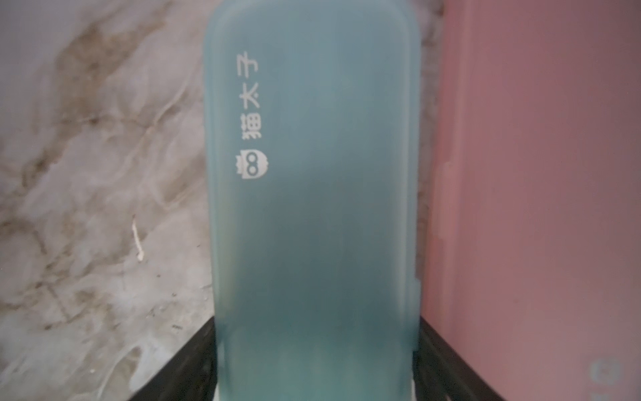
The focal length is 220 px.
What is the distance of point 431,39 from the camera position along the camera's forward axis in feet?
0.29

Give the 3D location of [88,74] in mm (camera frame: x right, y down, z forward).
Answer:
(-97, -50, 95)

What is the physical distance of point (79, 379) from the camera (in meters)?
0.11

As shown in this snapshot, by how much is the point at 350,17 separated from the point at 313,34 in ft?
0.04

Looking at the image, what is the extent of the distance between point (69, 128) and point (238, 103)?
0.09m

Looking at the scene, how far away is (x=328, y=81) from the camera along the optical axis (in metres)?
0.07

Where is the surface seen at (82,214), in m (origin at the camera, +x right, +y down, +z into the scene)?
(-0.105, 0.006, 0.101)

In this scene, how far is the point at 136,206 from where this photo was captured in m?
0.10

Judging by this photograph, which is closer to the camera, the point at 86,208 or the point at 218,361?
the point at 218,361

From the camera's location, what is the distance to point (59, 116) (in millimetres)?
97

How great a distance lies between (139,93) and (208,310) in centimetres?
9.3

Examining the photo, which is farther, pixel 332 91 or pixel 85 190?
pixel 85 190

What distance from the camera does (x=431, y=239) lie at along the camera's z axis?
0.10m

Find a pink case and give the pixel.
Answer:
(538, 174)

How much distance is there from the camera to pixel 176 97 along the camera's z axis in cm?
9.5

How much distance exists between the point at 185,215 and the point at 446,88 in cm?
12.0

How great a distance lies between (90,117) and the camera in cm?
9.7

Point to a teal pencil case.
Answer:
(312, 174)
